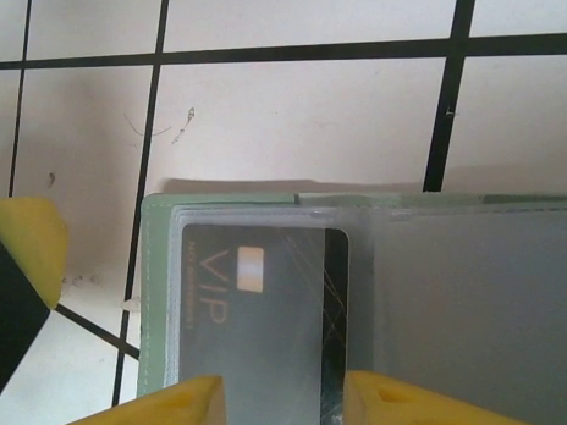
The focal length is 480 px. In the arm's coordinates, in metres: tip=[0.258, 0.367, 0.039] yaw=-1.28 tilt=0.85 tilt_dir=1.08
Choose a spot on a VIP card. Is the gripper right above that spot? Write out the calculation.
VIP card: at (248, 302)
Spot straight below the gripper: (343, 377)
Offset right in the image ≈ -0.026 m
Offset up in the image ≈ 0.016 m
Image right, in the arm's axes = (cos(yaw), sin(yaw)) = (cos(-1.28), sin(-1.28)) = (0.287, -0.958)
Image up, in the arm's axes = (-sin(yaw), cos(yaw)) = (0.958, 0.287)
Move = offset right × image right + offset up × image up = -0.026 × (0.287, -0.958) + 0.016 × (0.958, 0.287) = (0.008, 0.029) m
Target = tip + move = (0.258, 0.367) + (0.008, 0.029) = (0.266, 0.396) m
Distance to move = √(0.008² + 0.029²) = 0.030 m
Lined up (within 0.02 m)? 0.030 ≥ 0.02, so no
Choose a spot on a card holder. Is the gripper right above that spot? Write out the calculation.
Card holder: at (157, 290)
Spot straight below the gripper: (343, 377)
Offset right in the image ≈ -0.067 m
Offset up in the image ≈ 0.019 m
Image right, in the arm's axes = (cos(yaw), sin(yaw)) = (cos(-1.28), sin(-1.28)) = (0.287, -0.958)
Image up, in the arm's axes = (-sin(yaw), cos(yaw)) = (0.958, 0.287)
Move = offset right × image right + offset up × image up = -0.067 × (0.287, -0.958) + 0.019 × (0.958, 0.287) = (-0.001, 0.070) m
Target = tip + move = (0.258, 0.367) + (-0.001, 0.070) = (0.257, 0.437) m
Distance to move = √((-0.001)² + 0.070²) = 0.070 m
Lined up (within 0.02 m)? 0.070 ≥ 0.02, so no
